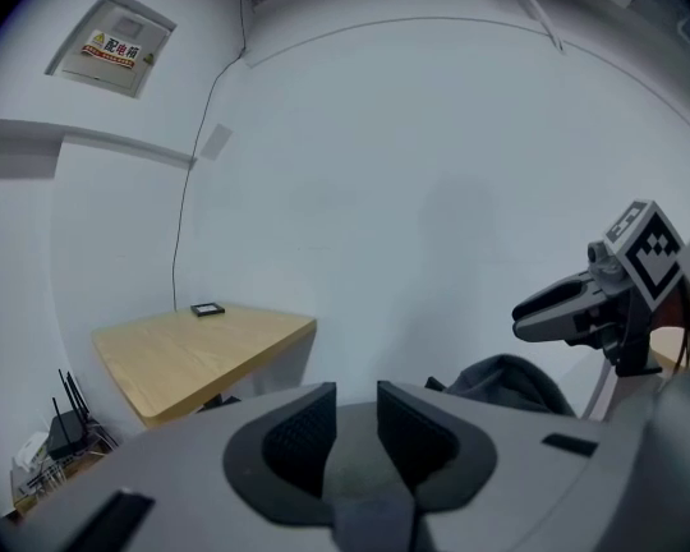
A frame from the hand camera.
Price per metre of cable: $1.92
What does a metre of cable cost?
A metre of cable costs $1.92.
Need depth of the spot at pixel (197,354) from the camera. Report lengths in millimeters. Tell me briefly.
Depth: 399 mm.
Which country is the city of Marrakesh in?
Morocco
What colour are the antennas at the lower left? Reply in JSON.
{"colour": "black"}
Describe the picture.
A wide-angle view past a dark gripper shows a room with pale walls, a light tabletop with a small dark object on it, networking gear at the lower left, and a second gripper with a patterned marker cube on the right.
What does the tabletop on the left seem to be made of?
Light wood or wood-effect board
